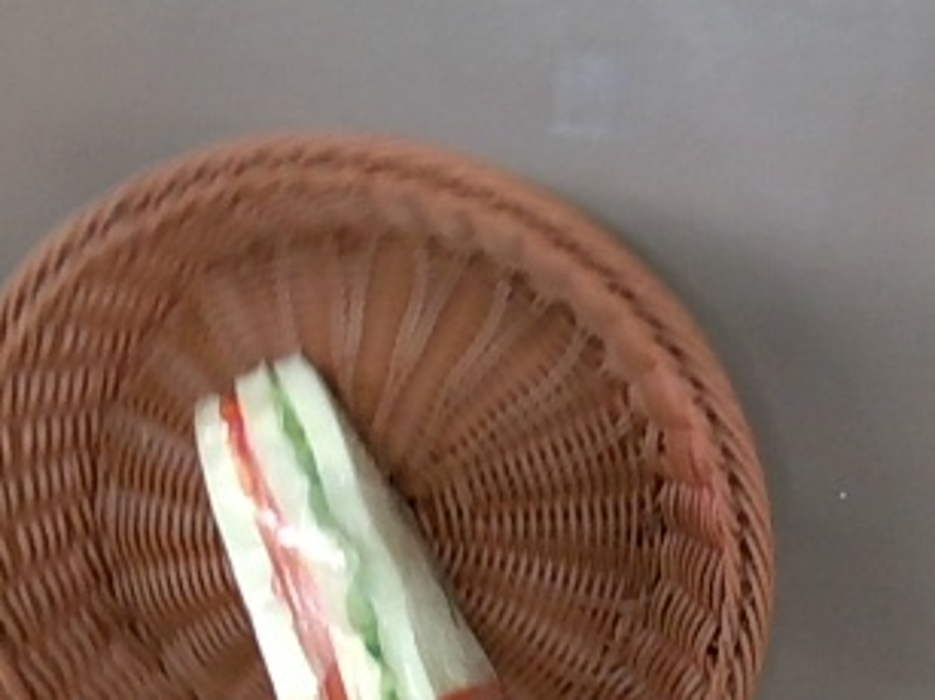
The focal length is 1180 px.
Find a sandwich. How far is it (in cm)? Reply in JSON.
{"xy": [385, 683], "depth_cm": 35.0}
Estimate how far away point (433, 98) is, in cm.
42.5
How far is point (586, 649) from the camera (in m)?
0.441
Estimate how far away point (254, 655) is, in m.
0.455
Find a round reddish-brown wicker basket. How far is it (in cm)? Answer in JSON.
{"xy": [531, 388], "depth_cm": 42.8}
